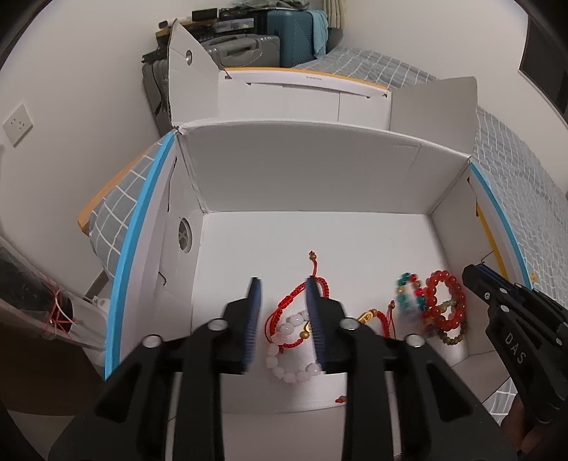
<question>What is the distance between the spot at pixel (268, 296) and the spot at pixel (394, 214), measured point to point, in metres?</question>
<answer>0.204 metres</answer>
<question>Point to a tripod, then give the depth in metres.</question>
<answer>I can't find the tripod in this picture.</answer>
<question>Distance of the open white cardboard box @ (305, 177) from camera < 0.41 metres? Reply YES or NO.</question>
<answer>YES</answer>
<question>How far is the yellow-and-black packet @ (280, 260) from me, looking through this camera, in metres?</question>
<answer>I can't see the yellow-and-black packet here.</answer>
